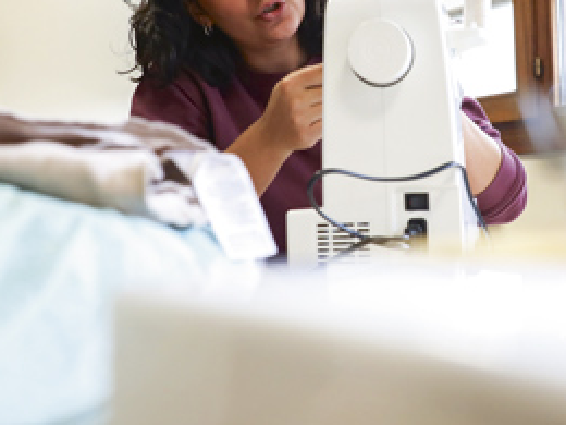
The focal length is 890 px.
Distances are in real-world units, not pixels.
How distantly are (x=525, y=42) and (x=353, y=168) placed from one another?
1.55 metres

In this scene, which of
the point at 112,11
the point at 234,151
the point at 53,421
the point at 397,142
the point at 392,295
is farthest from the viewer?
the point at 112,11

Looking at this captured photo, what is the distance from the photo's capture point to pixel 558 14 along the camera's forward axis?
2.14m

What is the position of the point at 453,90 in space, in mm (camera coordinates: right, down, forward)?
(161, -115, 820)

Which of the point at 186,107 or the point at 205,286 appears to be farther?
the point at 186,107

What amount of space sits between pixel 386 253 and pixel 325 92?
19 cm

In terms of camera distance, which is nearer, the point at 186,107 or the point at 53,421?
the point at 53,421

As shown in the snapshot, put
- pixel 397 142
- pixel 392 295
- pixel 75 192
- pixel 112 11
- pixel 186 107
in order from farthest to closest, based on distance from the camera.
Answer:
pixel 112 11 → pixel 186 107 → pixel 397 142 → pixel 75 192 → pixel 392 295

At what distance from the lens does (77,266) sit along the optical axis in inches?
14.0

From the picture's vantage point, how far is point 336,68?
0.84 metres

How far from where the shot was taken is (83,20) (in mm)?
3297

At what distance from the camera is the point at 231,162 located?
1.79ft

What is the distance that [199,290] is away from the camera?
0.22 metres

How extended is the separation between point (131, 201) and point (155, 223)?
2 cm

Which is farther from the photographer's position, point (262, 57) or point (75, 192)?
point (262, 57)

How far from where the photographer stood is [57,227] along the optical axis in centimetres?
37

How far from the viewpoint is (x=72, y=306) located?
34cm

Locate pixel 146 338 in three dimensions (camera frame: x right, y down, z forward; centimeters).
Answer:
(-3, 3, 23)

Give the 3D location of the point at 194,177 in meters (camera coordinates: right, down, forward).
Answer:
(-0.05, -0.02, 0.52)

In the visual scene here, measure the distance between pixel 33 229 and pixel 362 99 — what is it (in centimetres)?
50

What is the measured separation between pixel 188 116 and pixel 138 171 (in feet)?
3.34

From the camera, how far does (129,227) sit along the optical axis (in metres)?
0.42

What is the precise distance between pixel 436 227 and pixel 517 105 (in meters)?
1.61
